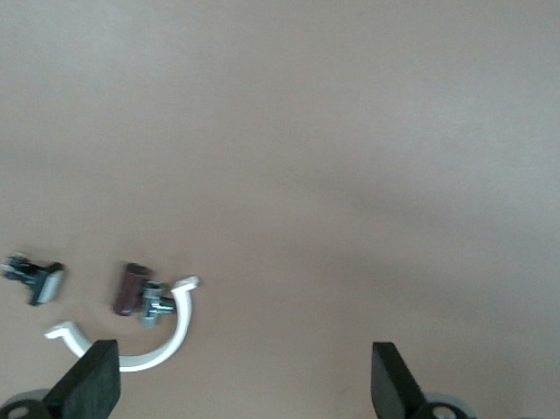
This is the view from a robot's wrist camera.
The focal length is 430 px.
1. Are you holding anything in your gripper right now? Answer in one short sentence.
No, there is nothing held between my gripper's fingers.
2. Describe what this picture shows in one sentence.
A plain beige surface is seen from above with a curved white piece and two small dark and metallic objects on the left, and two black gripper fingers at the bottom edge.
3. Looking at this photo, what's the depth of the spot at pixel 168,352?
54.9 cm
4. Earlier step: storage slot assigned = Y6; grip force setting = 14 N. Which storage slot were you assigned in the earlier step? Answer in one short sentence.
The assigned storage slot was Y6.
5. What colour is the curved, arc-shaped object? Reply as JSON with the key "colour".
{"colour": "white"}
